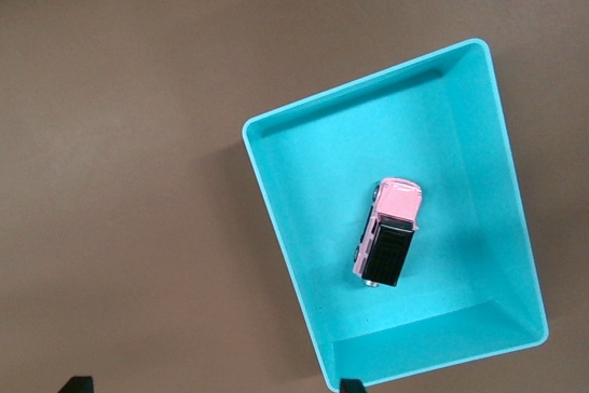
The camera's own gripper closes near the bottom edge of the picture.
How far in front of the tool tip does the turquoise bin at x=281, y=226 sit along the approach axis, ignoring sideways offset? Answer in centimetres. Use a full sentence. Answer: Looking down the gripper's axis, the fingertips are behind the turquoise bin at x=281, y=226 by 30.8 centimetres.
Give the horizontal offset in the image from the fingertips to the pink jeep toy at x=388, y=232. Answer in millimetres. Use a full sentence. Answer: The off-center distance of the pink jeep toy at x=388, y=232 from the gripper centerline is 175 millimetres right.
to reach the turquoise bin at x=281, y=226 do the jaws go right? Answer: yes
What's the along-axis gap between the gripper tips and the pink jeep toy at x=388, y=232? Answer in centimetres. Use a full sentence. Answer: To be level with the pink jeep toy at x=388, y=232, the gripper must still advance 31.9 centimetres.
